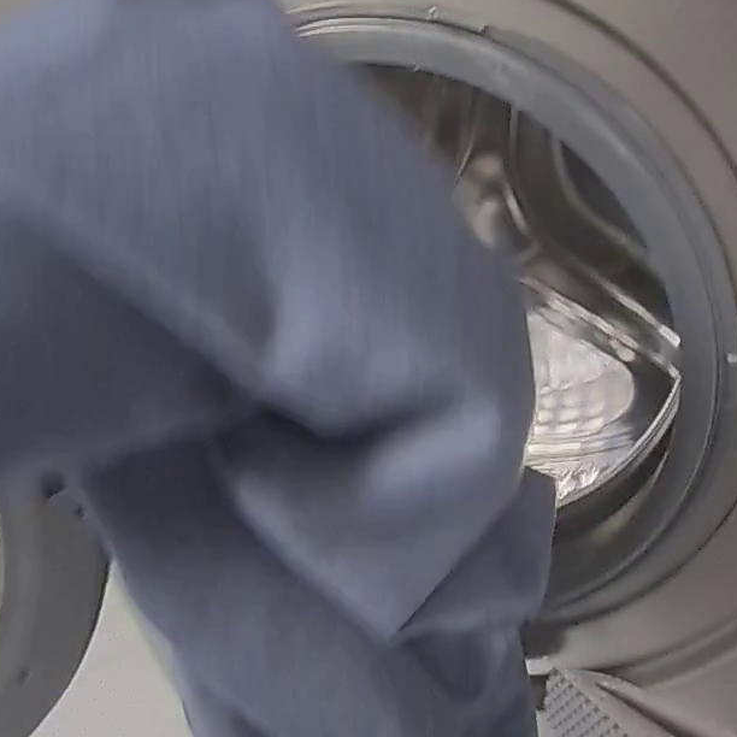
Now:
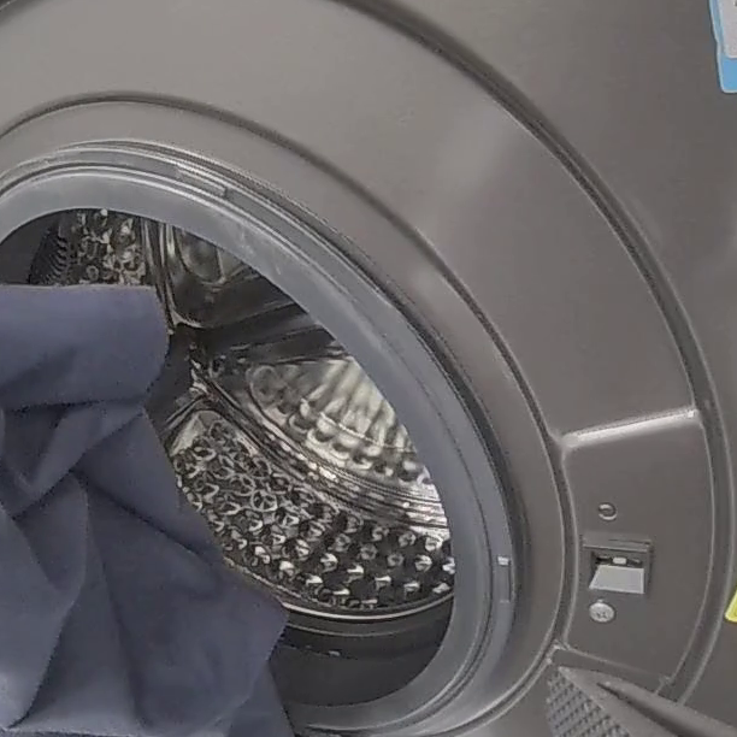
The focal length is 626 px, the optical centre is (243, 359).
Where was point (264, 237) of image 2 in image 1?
[517, 68]
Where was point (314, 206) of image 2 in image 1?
[561, 41]
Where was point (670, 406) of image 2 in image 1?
out of view
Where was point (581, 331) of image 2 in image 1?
out of view
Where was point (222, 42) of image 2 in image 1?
out of view
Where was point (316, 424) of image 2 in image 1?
hidden
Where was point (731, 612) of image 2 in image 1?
out of view
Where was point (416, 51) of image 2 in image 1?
out of view
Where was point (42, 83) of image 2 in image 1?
out of view
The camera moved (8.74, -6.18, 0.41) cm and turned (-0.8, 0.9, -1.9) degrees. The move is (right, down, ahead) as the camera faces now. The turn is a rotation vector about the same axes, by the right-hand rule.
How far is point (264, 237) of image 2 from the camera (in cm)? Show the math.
Same point in image 1: (517, 68)
Lens distortion: too large to triangulate
Depth ≈ 18.7 cm
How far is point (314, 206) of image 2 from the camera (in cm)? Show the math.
Same point in image 1: (561, 41)
Lens distortion: too large to triangulate
Depth ≈ 18.1 cm
